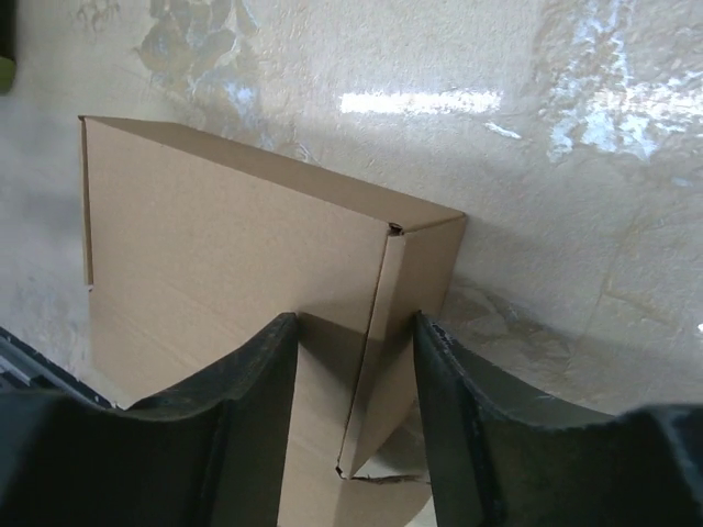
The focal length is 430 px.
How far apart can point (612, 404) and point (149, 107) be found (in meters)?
0.28

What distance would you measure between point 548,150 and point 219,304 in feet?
0.42

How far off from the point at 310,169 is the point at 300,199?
0.05m

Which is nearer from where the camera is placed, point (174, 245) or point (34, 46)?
point (174, 245)

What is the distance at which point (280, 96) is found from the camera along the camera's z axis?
198 millimetres

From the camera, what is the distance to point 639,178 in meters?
0.13

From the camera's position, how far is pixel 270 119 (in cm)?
20.4

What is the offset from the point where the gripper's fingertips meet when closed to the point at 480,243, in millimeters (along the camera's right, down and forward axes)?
(45, -28, 9)

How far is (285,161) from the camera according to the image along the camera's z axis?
0.616ft

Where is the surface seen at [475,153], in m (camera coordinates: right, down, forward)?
(0.041, -0.042, 0.153)

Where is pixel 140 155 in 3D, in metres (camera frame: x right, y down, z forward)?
(-0.091, -0.047, 0.177)

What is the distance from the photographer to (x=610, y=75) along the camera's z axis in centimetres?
12.6

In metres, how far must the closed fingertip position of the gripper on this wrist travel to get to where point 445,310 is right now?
0.04

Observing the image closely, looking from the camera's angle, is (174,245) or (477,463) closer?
(477,463)

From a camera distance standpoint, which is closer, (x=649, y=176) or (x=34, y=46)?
(x=649, y=176)

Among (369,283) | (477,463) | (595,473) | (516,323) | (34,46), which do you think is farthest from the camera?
(34,46)

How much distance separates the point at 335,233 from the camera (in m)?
0.13

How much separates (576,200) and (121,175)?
0.597 feet

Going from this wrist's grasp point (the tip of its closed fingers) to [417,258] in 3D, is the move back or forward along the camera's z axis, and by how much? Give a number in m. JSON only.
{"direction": "back", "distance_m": 0.020}

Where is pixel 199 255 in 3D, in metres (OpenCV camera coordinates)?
(-0.062, -0.006, 0.167)

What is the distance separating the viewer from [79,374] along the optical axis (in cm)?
39.3

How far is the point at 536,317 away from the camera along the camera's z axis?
152mm

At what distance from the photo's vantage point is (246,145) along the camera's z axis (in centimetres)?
21.6

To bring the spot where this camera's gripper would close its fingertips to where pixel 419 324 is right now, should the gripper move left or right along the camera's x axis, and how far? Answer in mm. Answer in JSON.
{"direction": "right", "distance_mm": 19}

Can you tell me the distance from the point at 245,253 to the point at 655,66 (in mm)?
137

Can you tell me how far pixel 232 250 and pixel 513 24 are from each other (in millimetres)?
121

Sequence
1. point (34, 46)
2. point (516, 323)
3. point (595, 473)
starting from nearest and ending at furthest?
point (595, 473) → point (516, 323) → point (34, 46)
